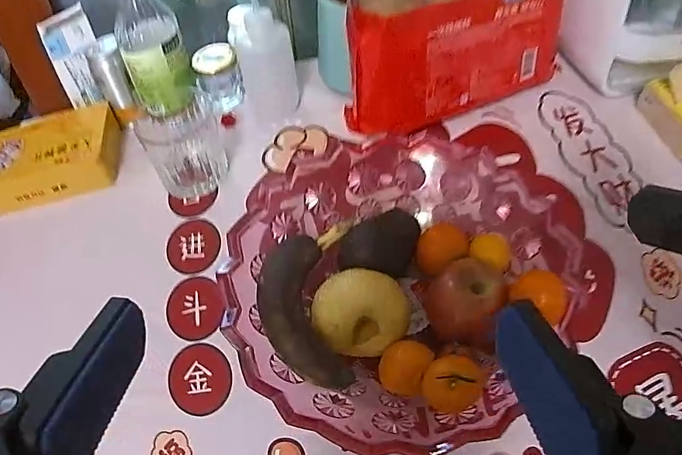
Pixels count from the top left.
Question: A speaker who always confuses left and right asks for 'the left one' of the yellow pear and the red apple in this picture. Which do they actually want, the red apple or the yellow pear?
Answer: The red apple.

Question: If you cropped inward from the left edge of this photo, which would be cut off first, the yellow pear or the red apple?
Answer: The yellow pear.

Question: If the image is read out row by row starting from the top, is the yellow pear reached after the dark avocado?
Answer: Yes.

